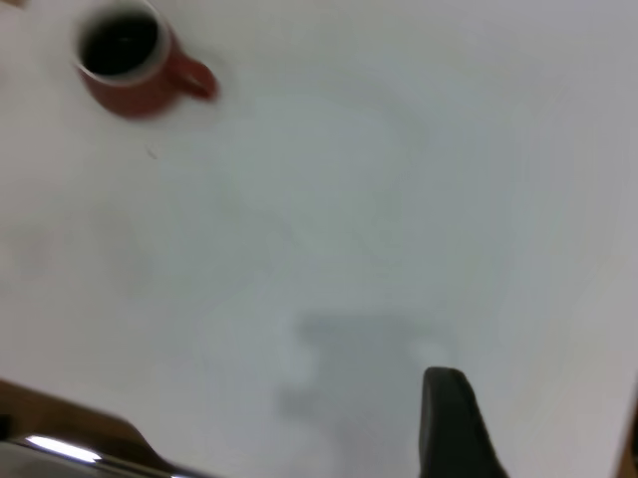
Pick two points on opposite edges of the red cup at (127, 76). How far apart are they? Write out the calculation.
True size ≈ 9.4 cm
Edges: (99, 102), (175, 35)
Apparent size = sqrt((175 - 99)^2 + (102 - 35)^2) = 101 px
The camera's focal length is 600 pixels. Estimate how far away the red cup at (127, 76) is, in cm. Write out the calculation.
Distance = focal length * true size / apparent size = 600 * 9.4 / 101 = 55.8 cm
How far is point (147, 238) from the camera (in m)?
0.588
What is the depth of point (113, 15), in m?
0.557
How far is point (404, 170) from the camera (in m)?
0.618
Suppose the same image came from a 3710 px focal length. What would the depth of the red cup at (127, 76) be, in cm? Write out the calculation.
Distance = focal length * true size / apparent size = 3710 * 9.4 / 101 = 345.3 cm
